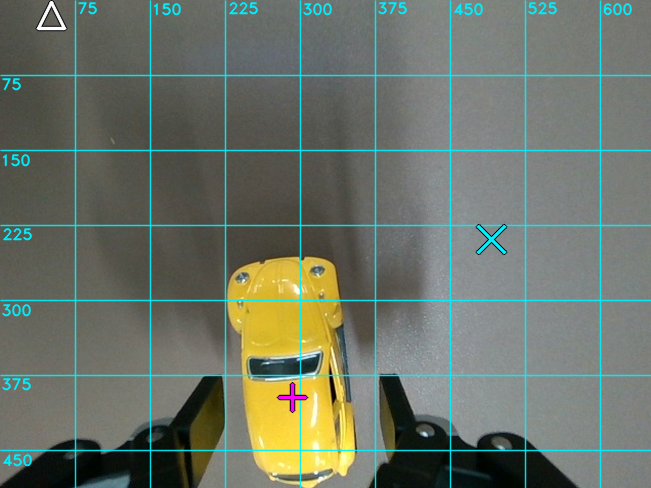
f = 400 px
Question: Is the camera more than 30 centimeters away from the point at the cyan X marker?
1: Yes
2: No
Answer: 2

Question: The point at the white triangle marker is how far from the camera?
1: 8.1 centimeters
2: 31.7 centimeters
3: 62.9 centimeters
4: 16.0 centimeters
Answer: 4

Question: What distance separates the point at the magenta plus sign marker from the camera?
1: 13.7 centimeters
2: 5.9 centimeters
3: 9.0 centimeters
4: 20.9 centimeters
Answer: 1

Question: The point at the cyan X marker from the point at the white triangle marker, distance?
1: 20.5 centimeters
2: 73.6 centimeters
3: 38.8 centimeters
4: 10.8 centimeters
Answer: 1

